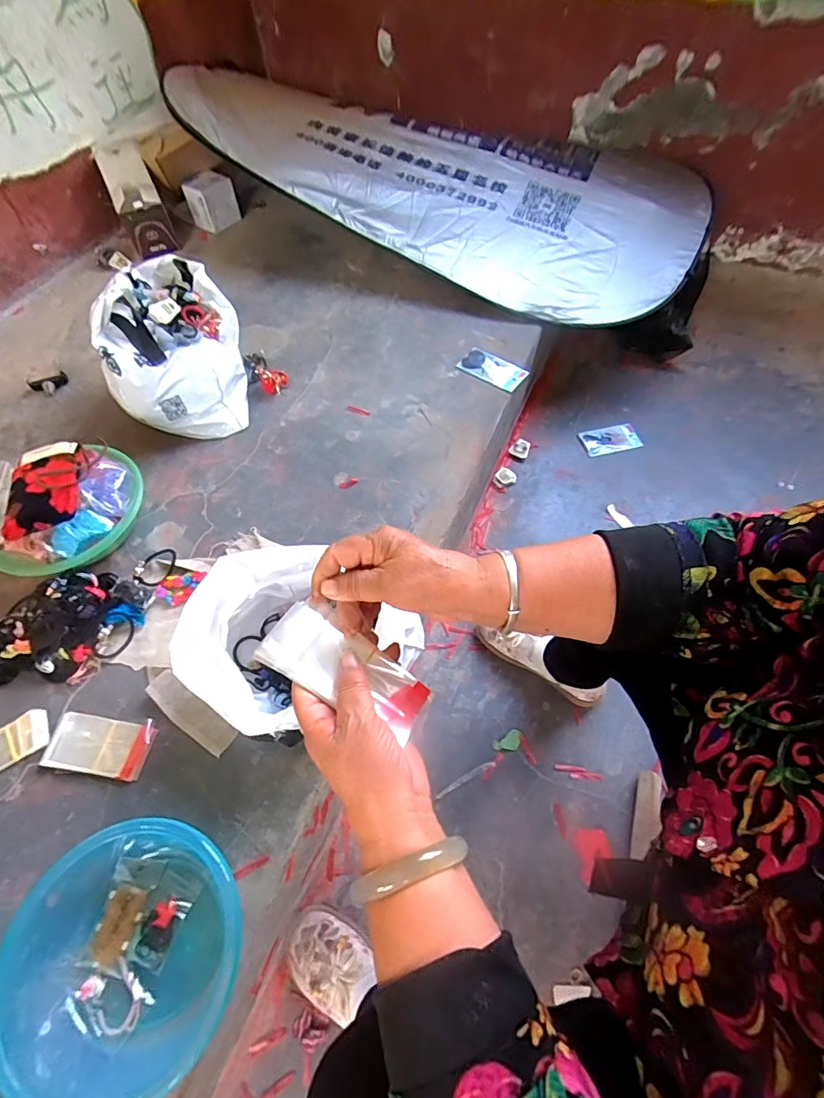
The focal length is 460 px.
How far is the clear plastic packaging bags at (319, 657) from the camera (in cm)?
34.3
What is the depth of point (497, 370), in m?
0.961
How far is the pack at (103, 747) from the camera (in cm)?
59.5
